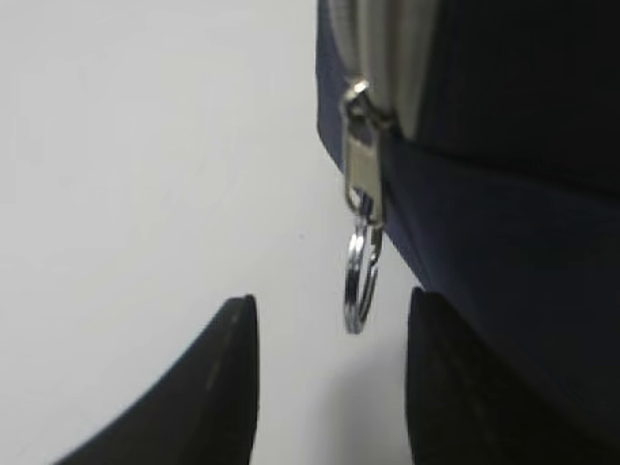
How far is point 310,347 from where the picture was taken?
0.188 metres

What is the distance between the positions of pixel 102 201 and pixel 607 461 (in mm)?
193

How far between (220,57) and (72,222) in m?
0.090

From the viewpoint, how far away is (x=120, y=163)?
0.240 m

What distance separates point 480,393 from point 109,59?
0.779 ft

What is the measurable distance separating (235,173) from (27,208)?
72 mm

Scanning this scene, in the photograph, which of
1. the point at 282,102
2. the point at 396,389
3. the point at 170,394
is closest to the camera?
the point at 170,394

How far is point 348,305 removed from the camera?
0.191 meters

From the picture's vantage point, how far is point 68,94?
0.267 metres

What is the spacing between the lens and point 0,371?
197mm

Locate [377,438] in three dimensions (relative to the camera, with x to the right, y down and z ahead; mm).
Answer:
(17, 52, 171)

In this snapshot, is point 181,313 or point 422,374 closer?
point 422,374

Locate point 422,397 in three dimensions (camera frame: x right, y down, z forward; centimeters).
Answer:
(1.8, 2.6, 10.6)

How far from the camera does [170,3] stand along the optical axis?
295 mm

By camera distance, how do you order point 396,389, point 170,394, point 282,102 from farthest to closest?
1. point 282,102
2. point 396,389
3. point 170,394

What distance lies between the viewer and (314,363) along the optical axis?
18.5 centimetres

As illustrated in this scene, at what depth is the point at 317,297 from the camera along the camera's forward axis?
0.647 feet

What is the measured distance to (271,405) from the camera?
180 millimetres

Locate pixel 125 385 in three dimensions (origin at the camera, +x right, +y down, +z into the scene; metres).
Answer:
(-0.051, 0.042, 0.189)

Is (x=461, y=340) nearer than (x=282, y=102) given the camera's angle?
Yes

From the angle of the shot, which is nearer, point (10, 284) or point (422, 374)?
point (422, 374)

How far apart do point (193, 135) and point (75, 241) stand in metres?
0.056
